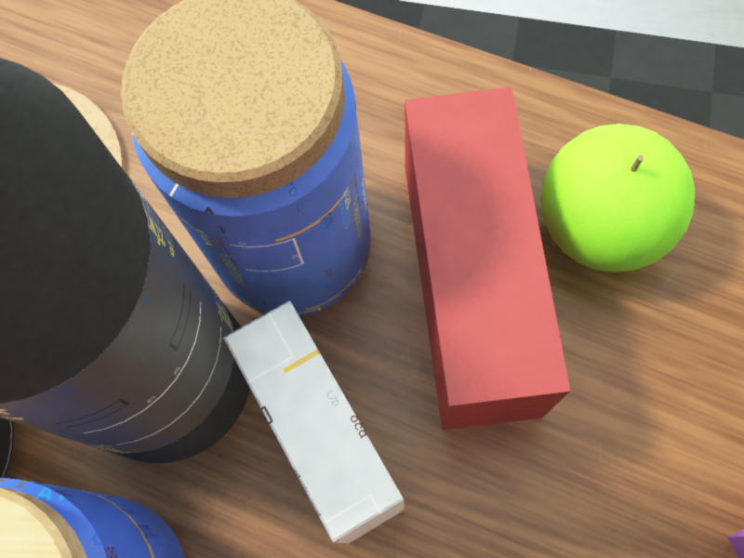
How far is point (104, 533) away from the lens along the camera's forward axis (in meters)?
0.252

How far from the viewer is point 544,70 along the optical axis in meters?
0.399

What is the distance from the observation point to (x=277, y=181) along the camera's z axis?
0.239 metres

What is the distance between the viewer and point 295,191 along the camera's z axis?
0.814 ft

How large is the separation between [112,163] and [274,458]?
181mm

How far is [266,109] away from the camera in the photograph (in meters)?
0.237

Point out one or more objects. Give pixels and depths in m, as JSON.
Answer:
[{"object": "box", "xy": [314, 425], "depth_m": 0.273}]

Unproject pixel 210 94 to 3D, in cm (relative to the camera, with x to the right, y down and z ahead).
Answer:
(-4.7, -5.3, 23.9)

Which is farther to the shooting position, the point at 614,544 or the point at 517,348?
the point at 614,544

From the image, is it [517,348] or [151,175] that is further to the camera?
[517,348]

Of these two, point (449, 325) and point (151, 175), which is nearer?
point (151, 175)

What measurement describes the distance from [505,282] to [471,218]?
28 mm

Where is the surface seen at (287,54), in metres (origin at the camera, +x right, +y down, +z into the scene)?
(-0.025, -0.066, 0.242)

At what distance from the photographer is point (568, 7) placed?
52.30 inches

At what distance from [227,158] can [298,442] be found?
97mm

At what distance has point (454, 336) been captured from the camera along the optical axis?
0.294 meters

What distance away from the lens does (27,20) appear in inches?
16.40
